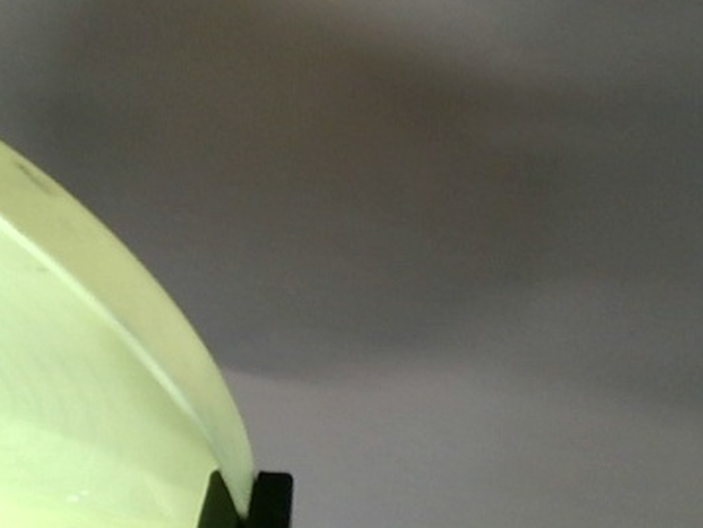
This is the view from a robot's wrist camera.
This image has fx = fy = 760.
checking depth order, pixel <185, 250> or pixel <617, 256> nearer the camera?

pixel <617, 256>

checking depth order, pixel <175, 175> or pixel <108, 354> nearer the camera?

pixel <108, 354>

checking depth order, pixel <552, 491> or pixel <270, 483> nearer the camera?

pixel <270, 483>

What depth would a depth sensor at the camera report for pixel <156, 177> in mm? Leave out the unit.

299

need distance pixel <552, 491> to pixel <175, 175>
(Unit: mm) Leave out the unit.

208

